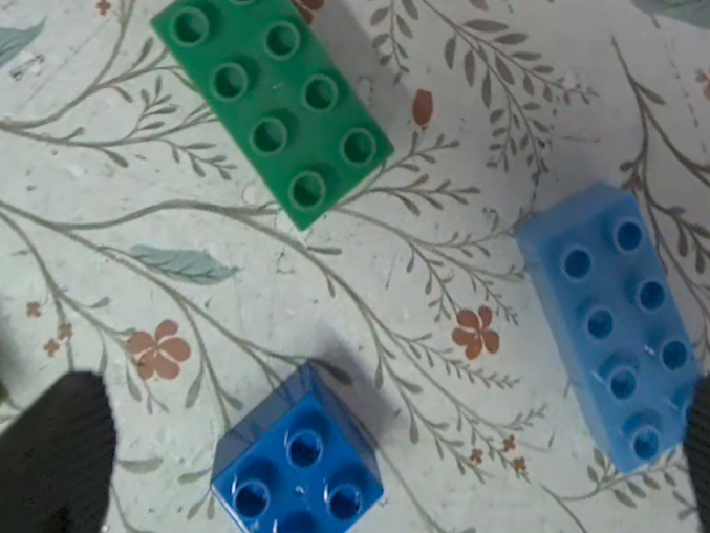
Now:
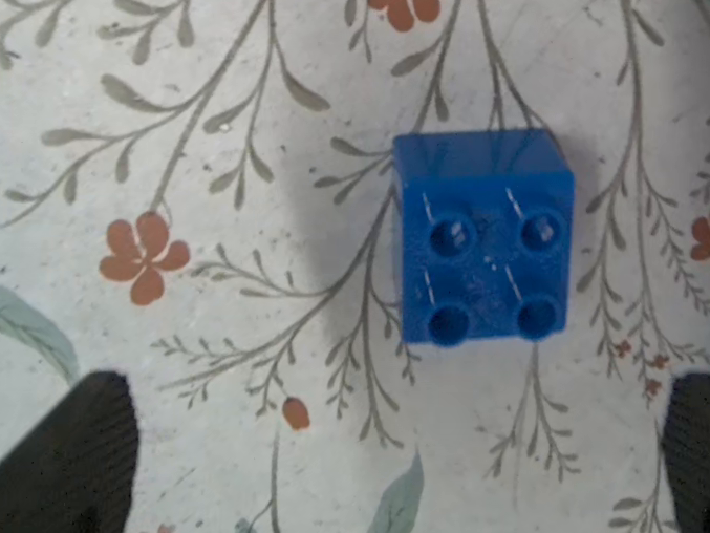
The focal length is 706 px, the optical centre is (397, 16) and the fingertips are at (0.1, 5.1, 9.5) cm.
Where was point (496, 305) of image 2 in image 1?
[324, 513]
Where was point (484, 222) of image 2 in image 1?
[271, 469]
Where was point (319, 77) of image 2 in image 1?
[143, 447]
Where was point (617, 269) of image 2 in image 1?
[427, 407]
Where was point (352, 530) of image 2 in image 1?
out of view
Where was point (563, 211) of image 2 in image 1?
[320, 420]
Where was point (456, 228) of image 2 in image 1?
[251, 488]
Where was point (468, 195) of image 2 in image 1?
[252, 460]
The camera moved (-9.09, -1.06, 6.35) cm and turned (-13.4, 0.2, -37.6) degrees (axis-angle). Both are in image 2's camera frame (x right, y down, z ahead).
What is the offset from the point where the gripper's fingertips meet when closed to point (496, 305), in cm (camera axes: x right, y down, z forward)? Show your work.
In image 1: (324, 513)
Lens distortion: small
Corrected for the turn = (324, 513) rotated by (13.4, -0.2, 37.6) degrees = (121, 181)
Disparity in x = 121 - 496 = -375 px
Pixels from centre = 121 - 397 = -276 px
Depth = (focal length * move right - pixels from centre * move ahead) / disparity = (706 * (-9.09) - (-276) * 6.35) / (-375) = (-6417.54 - (-1752.6)) / (-375) = -4664.94 / (-375) = 12.4 cm
Right of the camera ~ 1.8 cm
Down from the camera ~ 4.8 cm
Offset = (right, down, depth) - fingertips = (1.8, 4.8, 12.4) - (0.1, 5.1, 9.5) = (1.7, -0.3, 2.9) cm
If I closed now, would that point be between the fingertips? no
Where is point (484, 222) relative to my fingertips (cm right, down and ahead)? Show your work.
In image 1: (271, 469)
Lens distortion: small
Corrected for the turn = (271, 469) rotated by (13.4, -0.2, 37.6) degrees = (102, 124)
Disparity in x = 102 - 484 = -382 px
Pixels from centre = 102 - 397 = -295 px
Depth = (focal length * move right - pixels from centre * move ahead) / disparity = (706 * (-9.09) - (-295) * 6.35) / (-382) = (-6417.54 - (-1873.25)) / (-382) = -4544.29 / (-382) = 11.9 cm
Right of the camera ~ 1.5 cm
Down from the camera ~ 3.2 cm
Offset = (right, down, depth) - fingertips = (1.5, 3.2, 11.9) - (0.1, 5.1, 9.5) = (1.4, -1.9, 2.4) cm
If I closed now, would that point be between the fingertips? no
